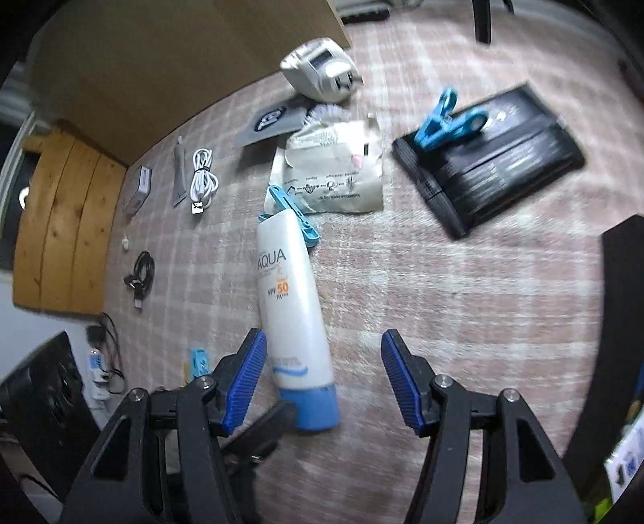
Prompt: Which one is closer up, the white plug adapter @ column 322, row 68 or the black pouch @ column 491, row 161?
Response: Comparing how far the white plug adapter @ column 322, row 68 and the black pouch @ column 491, row 161 are from the camera, the nearer is the black pouch.

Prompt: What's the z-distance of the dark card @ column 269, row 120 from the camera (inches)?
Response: In camera coordinates, the dark card @ column 269, row 120 has a depth of 7.8in.

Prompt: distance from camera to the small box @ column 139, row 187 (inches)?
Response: The estimated depth of the small box @ column 139, row 187 from the camera is 12.1in.

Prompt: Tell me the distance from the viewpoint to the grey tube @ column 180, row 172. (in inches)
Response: The depth of the grey tube @ column 180, row 172 is 10.7in.

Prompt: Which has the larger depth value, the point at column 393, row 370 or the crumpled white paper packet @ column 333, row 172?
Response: Looking at the point at column 393, row 370 and the crumpled white paper packet @ column 333, row 172, the one further back is the crumpled white paper packet @ column 333, row 172.

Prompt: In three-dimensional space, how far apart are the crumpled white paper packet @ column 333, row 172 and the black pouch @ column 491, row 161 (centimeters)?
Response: Between the crumpled white paper packet @ column 333, row 172 and the black pouch @ column 491, row 161, the distance is 10.7cm.

